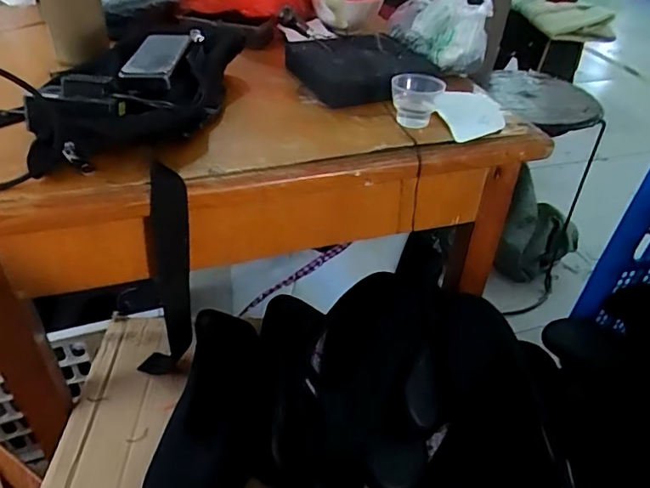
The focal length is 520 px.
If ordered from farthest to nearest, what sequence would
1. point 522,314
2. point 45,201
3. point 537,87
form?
point 522,314, point 537,87, point 45,201

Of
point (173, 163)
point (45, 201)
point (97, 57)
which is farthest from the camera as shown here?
point (97, 57)

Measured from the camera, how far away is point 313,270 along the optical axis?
3.440ft

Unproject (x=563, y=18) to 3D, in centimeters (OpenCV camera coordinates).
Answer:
(86.6, -81.9, 187.5)

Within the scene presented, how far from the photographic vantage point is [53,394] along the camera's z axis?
621 mm

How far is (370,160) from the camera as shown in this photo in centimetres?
51.2

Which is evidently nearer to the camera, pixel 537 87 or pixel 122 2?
pixel 122 2

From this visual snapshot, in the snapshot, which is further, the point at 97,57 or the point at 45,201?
the point at 97,57

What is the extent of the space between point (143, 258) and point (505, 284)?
94.5 centimetres

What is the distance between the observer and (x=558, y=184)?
1.701 meters

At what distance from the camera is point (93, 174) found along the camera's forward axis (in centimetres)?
45.6

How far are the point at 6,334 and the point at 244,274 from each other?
63.6 centimetres

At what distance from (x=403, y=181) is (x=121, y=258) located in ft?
0.943

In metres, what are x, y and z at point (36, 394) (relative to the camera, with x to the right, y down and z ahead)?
(-0.324, 0.169, 0.582)

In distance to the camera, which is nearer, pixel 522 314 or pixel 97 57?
pixel 97 57

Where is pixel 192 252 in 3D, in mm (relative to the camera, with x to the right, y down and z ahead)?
(-133, 9, 517)

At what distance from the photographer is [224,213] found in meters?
0.475

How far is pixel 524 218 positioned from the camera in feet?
4.058

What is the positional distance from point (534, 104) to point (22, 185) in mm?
908

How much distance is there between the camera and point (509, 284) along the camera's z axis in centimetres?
122.0

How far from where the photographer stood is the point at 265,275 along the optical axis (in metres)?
1.131

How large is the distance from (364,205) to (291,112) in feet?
0.448

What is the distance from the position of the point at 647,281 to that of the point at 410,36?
0.612 metres
